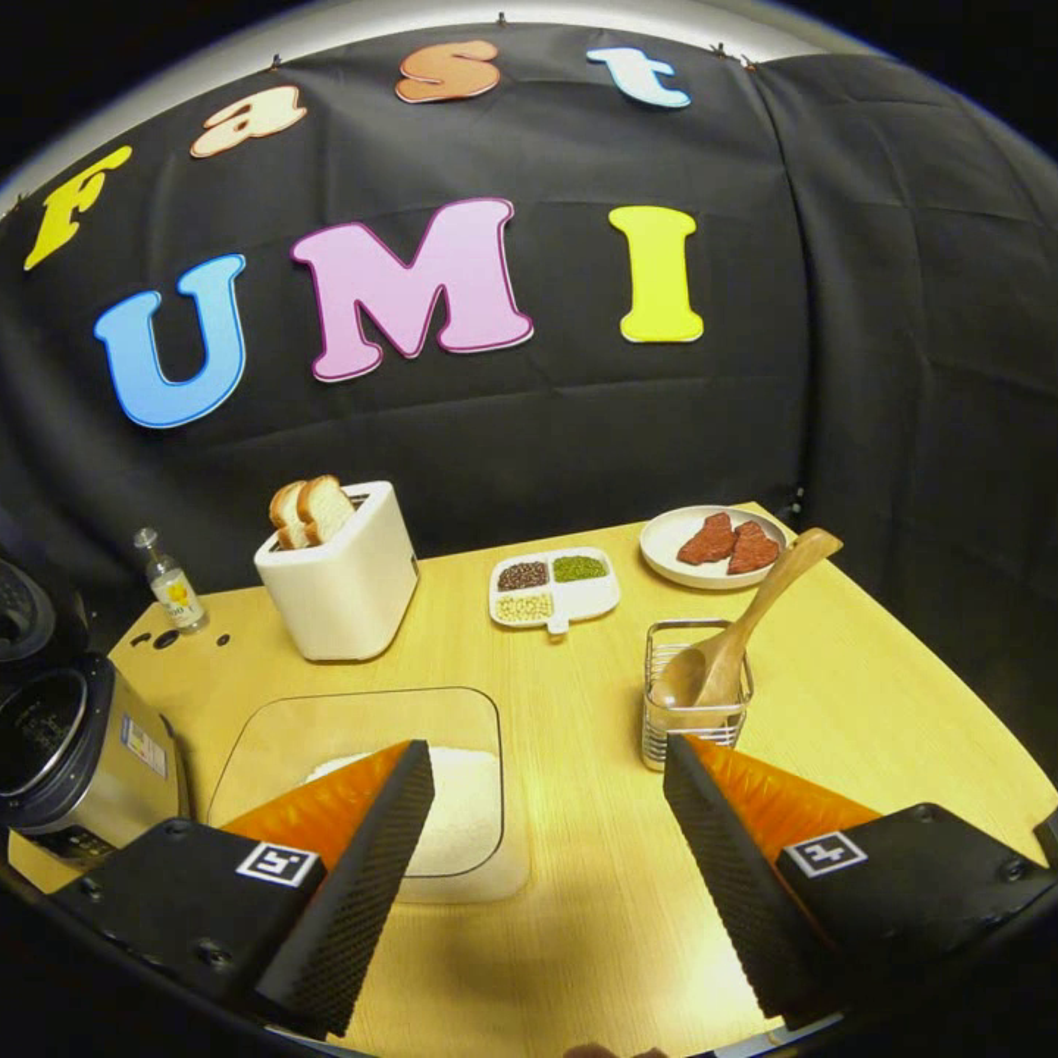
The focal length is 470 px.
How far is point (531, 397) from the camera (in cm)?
74.5
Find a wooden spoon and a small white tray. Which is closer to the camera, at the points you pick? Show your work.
Wooden spoon: pixel (698, 681), depth ≈ 30.8 cm
Small white tray: pixel (581, 597), depth ≈ 55.7 cm
Comparison: 30.8 < 55.7
Closer: wooden spoon
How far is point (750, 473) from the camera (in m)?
0.91
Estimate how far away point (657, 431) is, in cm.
82.2
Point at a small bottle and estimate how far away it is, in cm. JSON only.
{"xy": [169, 582], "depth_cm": 56.0}
